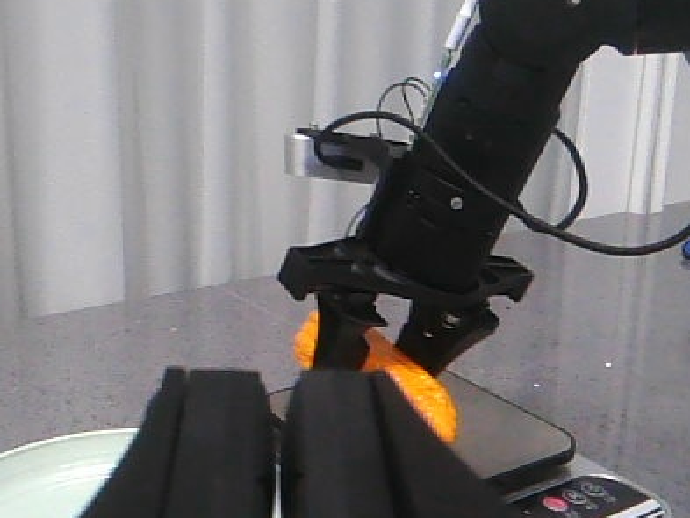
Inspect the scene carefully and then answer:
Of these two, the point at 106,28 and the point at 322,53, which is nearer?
the point at 106,28

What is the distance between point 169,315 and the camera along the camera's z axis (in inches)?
29.94

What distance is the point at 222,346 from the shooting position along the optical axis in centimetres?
68.8

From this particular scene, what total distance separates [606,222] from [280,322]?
627 millimetres

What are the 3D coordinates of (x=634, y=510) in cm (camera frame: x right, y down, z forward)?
(14.4, 12.5, 45.1)

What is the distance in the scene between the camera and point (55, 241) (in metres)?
0.741

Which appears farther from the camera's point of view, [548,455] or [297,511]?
[548,455]

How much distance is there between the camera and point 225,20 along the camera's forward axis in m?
0.791

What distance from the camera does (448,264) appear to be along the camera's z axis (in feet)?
1.369

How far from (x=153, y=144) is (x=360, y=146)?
391mm

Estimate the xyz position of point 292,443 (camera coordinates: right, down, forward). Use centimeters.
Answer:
(-0.6, 2.1, 10.1)

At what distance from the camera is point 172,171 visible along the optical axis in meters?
0.797

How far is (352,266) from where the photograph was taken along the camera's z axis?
0.419 meters

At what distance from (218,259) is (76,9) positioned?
0.269 m

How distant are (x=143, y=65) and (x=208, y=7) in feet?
0.263

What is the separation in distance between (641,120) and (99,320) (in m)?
0.842

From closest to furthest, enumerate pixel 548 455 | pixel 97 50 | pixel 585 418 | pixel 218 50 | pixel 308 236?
pixel 548 455 → pixel 585 418 → pixel 97 50 → pixel 218 50 → pixel 308 236

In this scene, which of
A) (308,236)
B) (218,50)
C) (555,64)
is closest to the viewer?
(555,64)

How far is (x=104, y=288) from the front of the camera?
0.778m

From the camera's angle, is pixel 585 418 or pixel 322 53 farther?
pixel 322 53

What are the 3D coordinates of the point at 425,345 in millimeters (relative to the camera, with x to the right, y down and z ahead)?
(42, 45, 457)

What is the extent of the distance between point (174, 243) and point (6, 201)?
160 millimetres

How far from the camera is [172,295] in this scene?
0.810m
